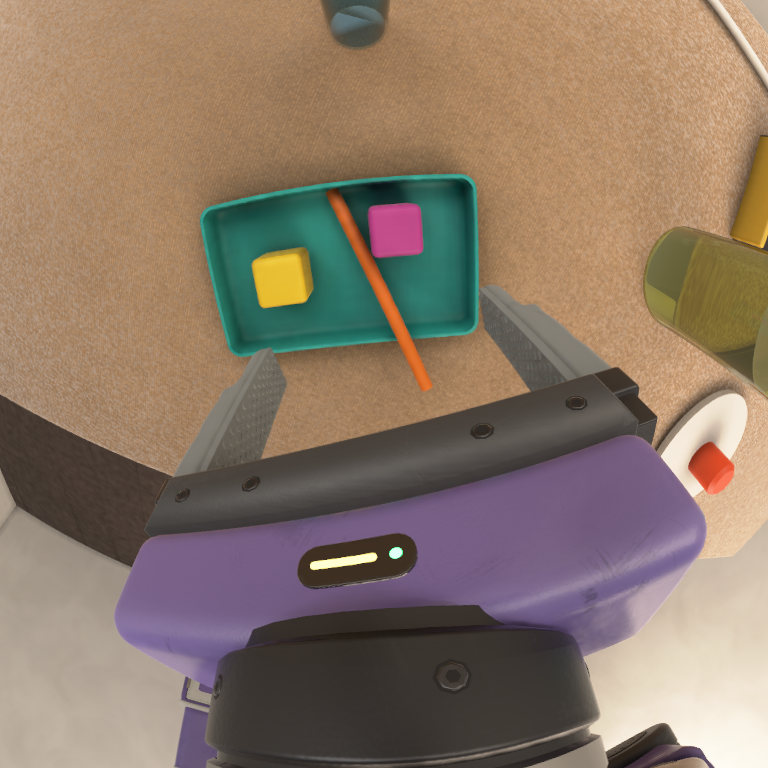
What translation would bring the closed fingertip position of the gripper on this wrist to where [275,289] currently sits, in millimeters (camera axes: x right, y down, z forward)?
(-65, -35, 31)

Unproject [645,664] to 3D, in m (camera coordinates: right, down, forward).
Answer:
(1.738, 1.864, 1.423)

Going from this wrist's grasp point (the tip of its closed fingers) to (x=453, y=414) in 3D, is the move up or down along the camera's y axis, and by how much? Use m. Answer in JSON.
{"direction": "down", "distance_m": 0.031}

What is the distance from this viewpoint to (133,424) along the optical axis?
307 mm

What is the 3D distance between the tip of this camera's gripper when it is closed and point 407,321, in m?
0.09

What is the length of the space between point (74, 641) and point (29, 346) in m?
2.42

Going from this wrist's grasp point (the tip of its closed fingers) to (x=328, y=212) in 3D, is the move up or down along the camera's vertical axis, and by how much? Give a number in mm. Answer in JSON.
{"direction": "up", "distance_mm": 92}

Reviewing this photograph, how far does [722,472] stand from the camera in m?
0.30

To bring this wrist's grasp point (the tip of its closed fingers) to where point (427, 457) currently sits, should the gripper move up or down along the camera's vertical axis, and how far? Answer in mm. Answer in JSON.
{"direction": "down", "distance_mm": 38}

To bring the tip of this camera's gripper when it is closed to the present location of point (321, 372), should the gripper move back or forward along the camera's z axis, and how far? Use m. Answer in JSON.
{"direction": "forward", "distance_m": 0.103}

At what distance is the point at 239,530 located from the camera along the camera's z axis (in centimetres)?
6.2

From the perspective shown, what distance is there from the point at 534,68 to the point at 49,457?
2.40m

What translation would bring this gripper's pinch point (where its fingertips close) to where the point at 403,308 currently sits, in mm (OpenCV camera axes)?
(17, -31, 76)

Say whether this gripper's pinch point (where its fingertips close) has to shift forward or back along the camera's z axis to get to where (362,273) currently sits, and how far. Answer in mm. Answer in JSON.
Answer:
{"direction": "forward", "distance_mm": 62}

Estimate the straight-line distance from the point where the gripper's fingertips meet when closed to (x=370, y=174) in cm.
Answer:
12.0

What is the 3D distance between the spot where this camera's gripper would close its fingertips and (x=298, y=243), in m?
0.10

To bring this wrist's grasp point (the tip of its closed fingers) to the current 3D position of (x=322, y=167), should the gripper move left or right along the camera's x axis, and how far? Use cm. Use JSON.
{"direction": "left", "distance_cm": 3.8}

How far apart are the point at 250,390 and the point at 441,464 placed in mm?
109

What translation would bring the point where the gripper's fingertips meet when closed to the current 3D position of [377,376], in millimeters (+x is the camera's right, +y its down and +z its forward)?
(-2, 18, 106)

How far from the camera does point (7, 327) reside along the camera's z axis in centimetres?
24.2
